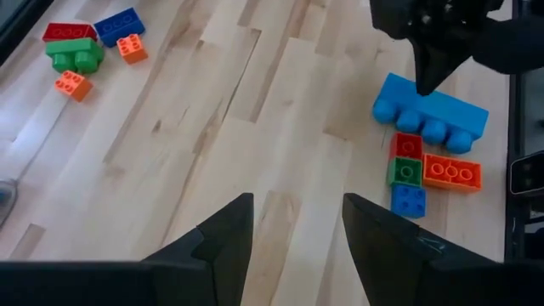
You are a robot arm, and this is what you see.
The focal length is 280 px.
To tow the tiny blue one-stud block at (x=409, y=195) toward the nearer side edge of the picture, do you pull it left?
no
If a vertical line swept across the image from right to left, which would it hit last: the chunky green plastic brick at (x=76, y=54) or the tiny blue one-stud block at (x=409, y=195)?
the chunky green plastic brick
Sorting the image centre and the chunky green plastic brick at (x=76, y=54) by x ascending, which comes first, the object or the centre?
the object
